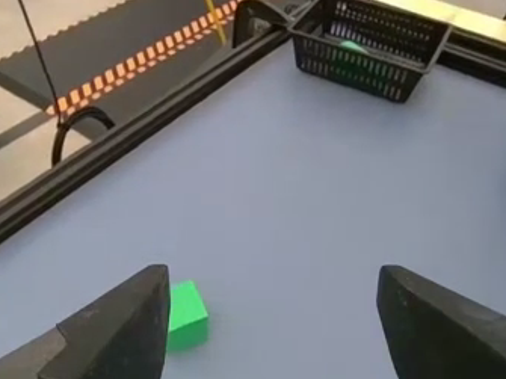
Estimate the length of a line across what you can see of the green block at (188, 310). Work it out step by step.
Real size: about 4.3 cm
Opposite edges: (188, 281), (188, 348)
Size in pixels = 348 - 281 = 67 px
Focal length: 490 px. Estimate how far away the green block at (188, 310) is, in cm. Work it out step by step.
Depth = focal length * real size / size in pixels = 490 * 4.3 / 67 = 31.4 cm
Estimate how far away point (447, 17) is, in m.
0.678
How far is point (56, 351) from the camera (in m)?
0.067
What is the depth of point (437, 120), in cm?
51.5
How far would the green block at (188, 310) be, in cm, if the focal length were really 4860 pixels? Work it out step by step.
Depth = focal length * real size / size in pixels = 4860 * 4.3 / 67 = 311.9 cm
